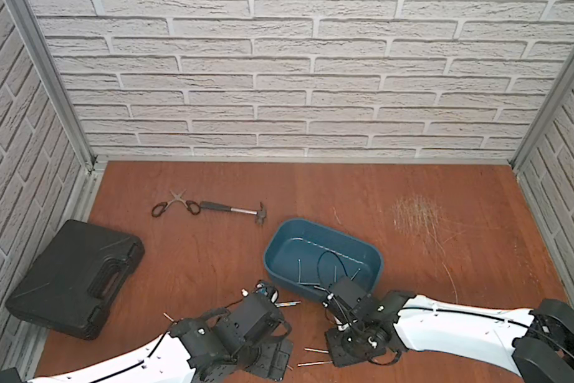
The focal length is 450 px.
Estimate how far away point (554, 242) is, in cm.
111.8
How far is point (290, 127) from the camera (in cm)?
119.6
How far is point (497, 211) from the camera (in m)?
1.13
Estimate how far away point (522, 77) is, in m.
1.07
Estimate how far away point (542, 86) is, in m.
1.08
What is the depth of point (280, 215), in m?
1.11
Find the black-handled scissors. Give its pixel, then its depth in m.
(158, 209), 1.122 m
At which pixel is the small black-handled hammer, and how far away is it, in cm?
(260, 214), 110.0 cm
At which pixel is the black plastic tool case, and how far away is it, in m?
(69, 290), 0.915 m
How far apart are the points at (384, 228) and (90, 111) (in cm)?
79.5
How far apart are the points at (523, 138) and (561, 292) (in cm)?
42.6
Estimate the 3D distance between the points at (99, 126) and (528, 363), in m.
1.09
